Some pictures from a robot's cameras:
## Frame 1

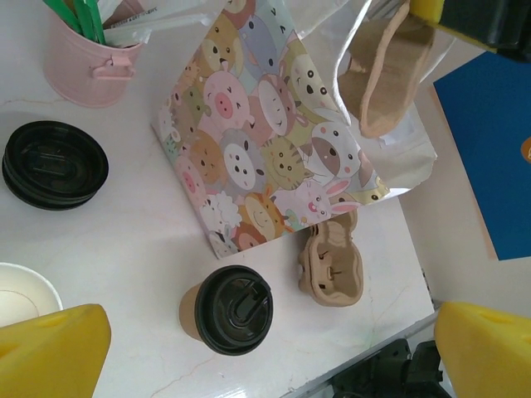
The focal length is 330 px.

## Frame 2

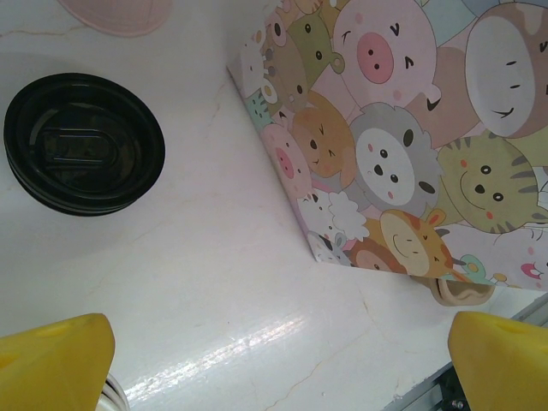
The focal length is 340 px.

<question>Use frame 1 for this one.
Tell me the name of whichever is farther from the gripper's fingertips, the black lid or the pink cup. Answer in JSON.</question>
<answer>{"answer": "pink cup"}</answer>
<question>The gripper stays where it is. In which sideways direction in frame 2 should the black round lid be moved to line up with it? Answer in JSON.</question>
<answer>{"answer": "right"}</answer>
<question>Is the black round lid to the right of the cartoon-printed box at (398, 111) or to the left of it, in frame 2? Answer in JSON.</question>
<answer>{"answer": "left"}</answer>
